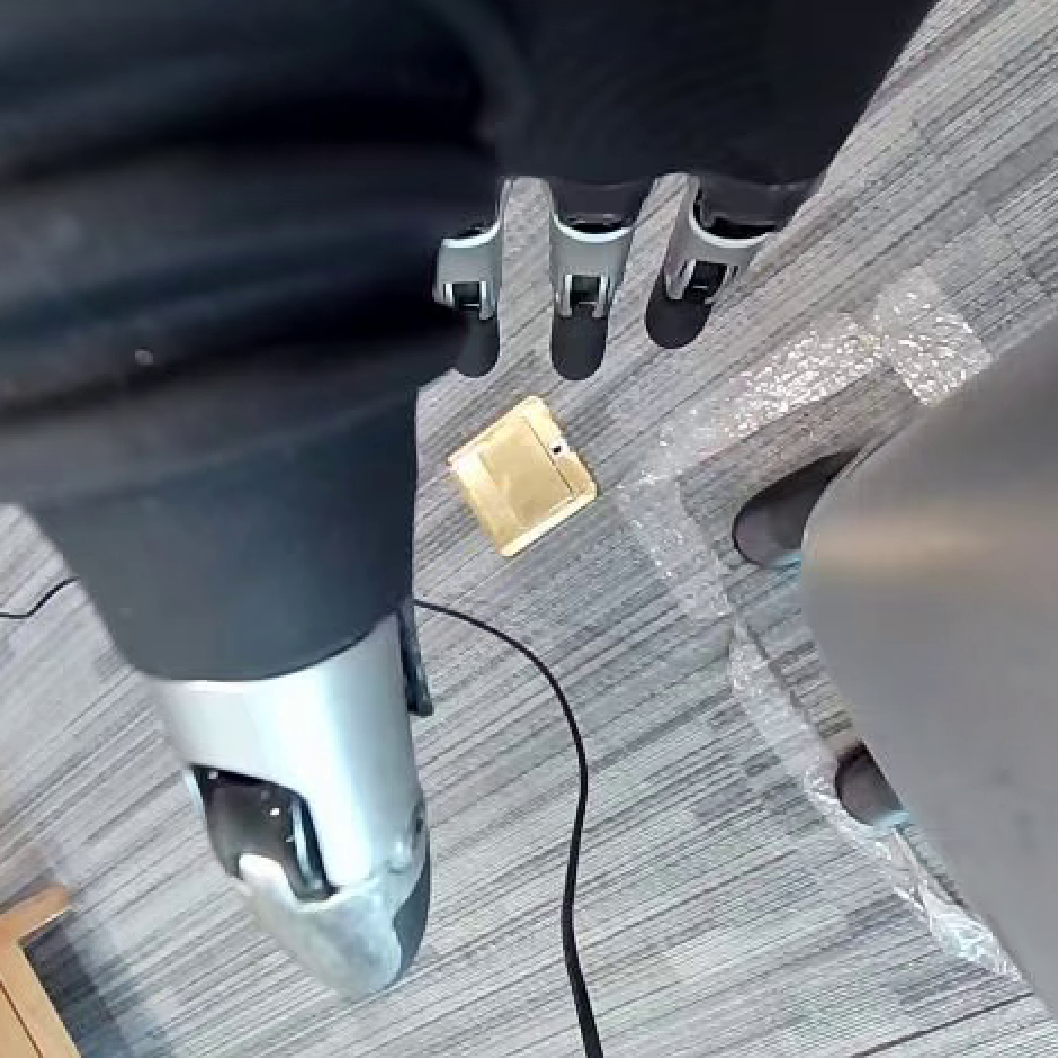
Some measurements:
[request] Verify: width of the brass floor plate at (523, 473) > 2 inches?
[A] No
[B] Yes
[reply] [B] Yes
